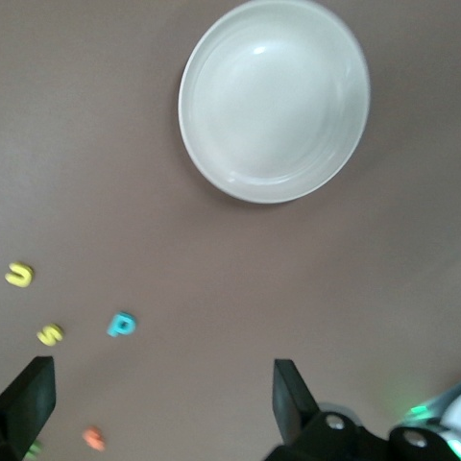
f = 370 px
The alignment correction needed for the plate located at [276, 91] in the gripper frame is 4.0 inches to the right and 7.1 inches up.
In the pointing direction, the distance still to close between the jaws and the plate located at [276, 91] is 9.8 inches.
